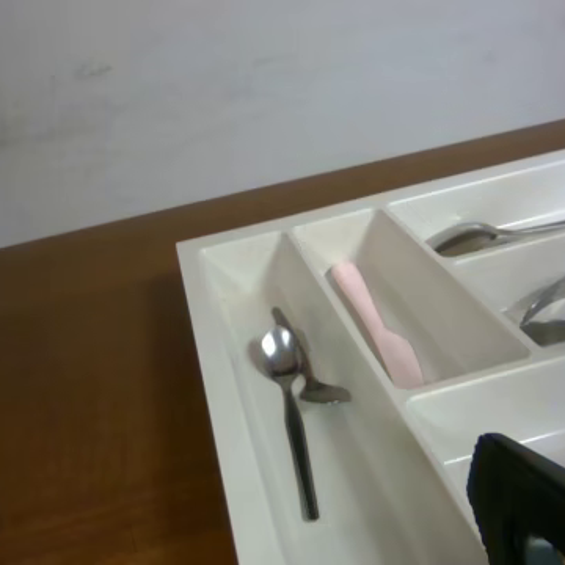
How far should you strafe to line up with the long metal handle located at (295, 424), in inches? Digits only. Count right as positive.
1.6

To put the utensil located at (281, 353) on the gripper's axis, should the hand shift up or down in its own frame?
down

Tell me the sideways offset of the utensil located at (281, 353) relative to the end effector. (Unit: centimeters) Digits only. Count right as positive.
3.4

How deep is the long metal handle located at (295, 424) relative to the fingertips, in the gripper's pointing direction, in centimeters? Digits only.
17.2

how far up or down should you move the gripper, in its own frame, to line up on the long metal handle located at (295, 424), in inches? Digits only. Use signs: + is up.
-5.6

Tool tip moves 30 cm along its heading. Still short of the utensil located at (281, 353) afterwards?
No.

